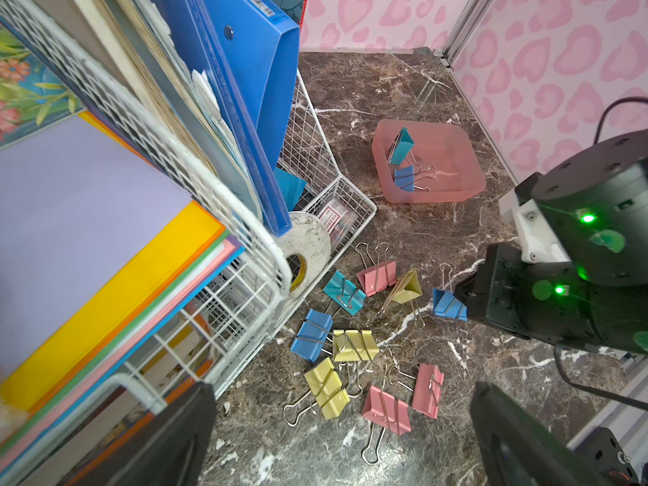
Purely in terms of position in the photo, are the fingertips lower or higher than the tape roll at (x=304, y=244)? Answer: In the photo, the fingertips appear lower than the tape roll at (x=304, y=244).
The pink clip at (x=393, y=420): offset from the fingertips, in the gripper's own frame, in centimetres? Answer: In the end effector's own frame, reaching the pink clip at (x=393, y=420) takes a move of 5.6 centimetres to the right, 21.2 centimetres down and 12.2 centimetres forward.
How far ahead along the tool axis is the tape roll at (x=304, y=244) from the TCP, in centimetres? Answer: Something like 19.8 centimetres.
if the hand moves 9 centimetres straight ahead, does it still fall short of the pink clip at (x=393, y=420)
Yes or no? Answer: Yes
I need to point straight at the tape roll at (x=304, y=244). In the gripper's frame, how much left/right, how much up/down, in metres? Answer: Shift 0.041 metres to the left and 0.046 metres down.
